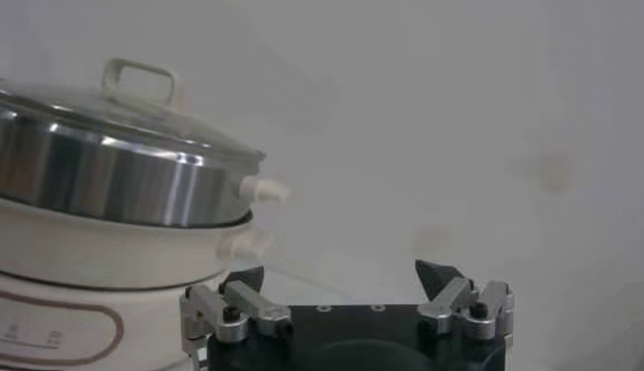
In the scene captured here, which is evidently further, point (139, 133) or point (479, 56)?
point (479, 56)

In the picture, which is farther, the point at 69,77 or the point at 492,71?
the point at 69,77

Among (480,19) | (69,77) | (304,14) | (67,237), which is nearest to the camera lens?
(67,237)

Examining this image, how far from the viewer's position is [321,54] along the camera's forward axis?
0.681 m

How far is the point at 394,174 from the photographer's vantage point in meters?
0.668

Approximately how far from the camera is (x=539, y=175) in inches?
24.38

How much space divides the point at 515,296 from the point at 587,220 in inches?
6.81

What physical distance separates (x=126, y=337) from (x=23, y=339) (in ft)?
0.231

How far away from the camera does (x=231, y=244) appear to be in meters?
0.369

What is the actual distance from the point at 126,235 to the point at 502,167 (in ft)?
1.869

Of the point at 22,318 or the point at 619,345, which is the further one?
the point at 619,345

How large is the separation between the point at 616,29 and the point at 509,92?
178 millimetres

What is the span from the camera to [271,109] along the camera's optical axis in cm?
70.9

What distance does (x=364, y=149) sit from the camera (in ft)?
2.215

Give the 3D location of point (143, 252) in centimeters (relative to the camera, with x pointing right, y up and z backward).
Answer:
(-14.5, -5.4, -30.9)

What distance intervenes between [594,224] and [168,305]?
0.648 m

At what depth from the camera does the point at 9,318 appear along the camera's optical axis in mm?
285

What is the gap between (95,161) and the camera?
0.277 meters

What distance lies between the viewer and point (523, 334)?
0.652 metres

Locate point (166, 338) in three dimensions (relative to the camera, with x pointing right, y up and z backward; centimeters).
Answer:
(-14.1, -13.9, -34.4)

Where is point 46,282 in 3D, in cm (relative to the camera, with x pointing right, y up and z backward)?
(-21.1, -7.4, -29.0)

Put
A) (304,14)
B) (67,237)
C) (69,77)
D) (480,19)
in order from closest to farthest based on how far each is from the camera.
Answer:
1. (67,237)
2. (480,19)
3. (304,14)
4. (69,77)

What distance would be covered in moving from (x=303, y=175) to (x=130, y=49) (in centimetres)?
44.2
